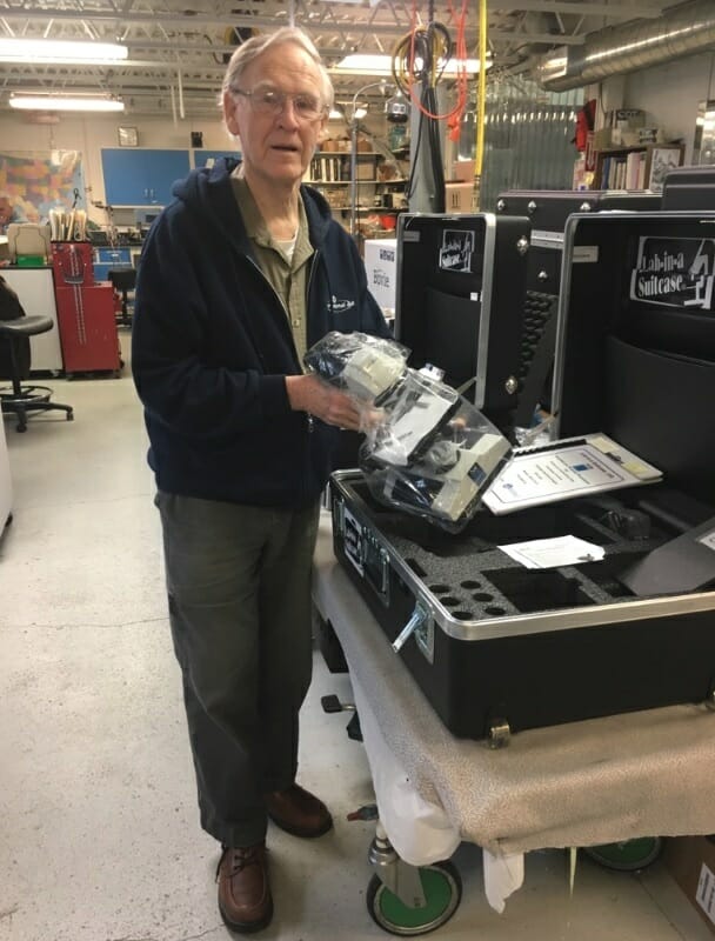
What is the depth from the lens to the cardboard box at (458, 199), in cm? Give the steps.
Opposite edges: (460, 182), (460, 212)
True size parallel to the image plane ≈ 13.1 cm
Size in the image = 212 - 182 = 30 px
Focal length ≈ 750 px
Distance from the camera = focal length * true size / size in the image = 750 * 13.1 / 30 = 327.5 cm
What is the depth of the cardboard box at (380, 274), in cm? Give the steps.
Opposite edges: (386, 238), (386, 317)
True size parallel to the image plane ≈ 28.6 cm
Size in the image = 317 - 238 = 79 px
Distance from the camera = focal length * true size / size in the image = 750 * 28.6 / 79 = 271.5 cm
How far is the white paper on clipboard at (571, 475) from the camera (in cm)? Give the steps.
Opposite edges: (482, 501), (652, 465)
True size parallel to the image plane ≈ 27.2 cm
Size in the image = sqrt((652 - 482)^2 + (501 - 465)^2) = 174 px
Distance from the camera = focal length * true size / size in the image = 750 * 27.2 / 174 = 117.2 cm
